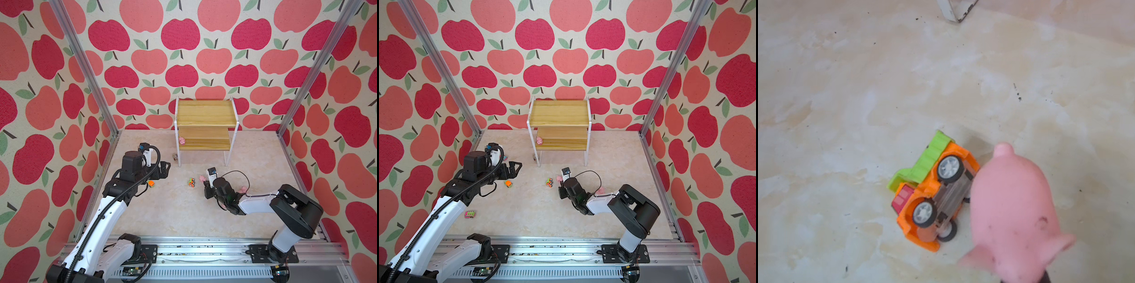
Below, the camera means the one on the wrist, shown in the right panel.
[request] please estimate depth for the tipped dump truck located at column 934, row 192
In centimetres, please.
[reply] 15.1
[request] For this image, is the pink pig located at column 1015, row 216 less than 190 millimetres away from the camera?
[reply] yes
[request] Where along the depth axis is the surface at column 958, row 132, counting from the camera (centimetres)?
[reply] 19.5
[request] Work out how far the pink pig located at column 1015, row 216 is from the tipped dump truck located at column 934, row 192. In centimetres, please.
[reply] 6.8
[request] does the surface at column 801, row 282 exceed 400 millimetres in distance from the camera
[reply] no
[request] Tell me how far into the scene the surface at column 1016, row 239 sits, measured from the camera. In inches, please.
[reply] 3.3
